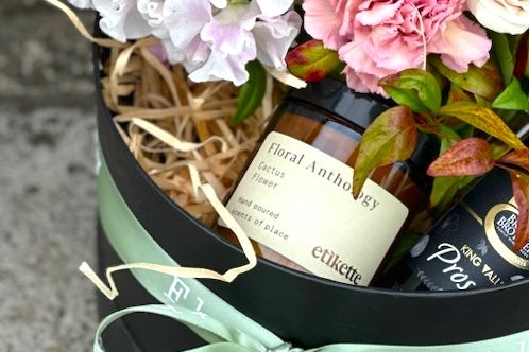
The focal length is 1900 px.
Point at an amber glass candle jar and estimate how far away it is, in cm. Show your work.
Pixel: (320, 188)
Endpoints: (311, 84), (341, 281)
Size in the image = √((341 - 311)² + (281 - 84)²) = 199 px
Physical size ≈ 8.7 cm
Depth = focal length · physical size / size in the image = 1900 · 8.7 / 199 = 83.1 cm
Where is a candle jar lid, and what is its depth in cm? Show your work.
Pixel: (362, 116)
Endpoints: (307, 84), (433, 159)
Size in the image = √((433 - 307)² + (159 - 84)²) = 147 px
Physical size ≈ 6.6 cm
Depth = focal length · physical size / size in the image = 1900 · 6.6 / 147 = 85.3 cm
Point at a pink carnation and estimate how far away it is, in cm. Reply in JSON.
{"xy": [397, 1], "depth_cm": 78.4}
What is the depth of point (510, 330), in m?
0.819
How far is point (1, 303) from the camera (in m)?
1.014
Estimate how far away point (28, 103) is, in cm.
114.4
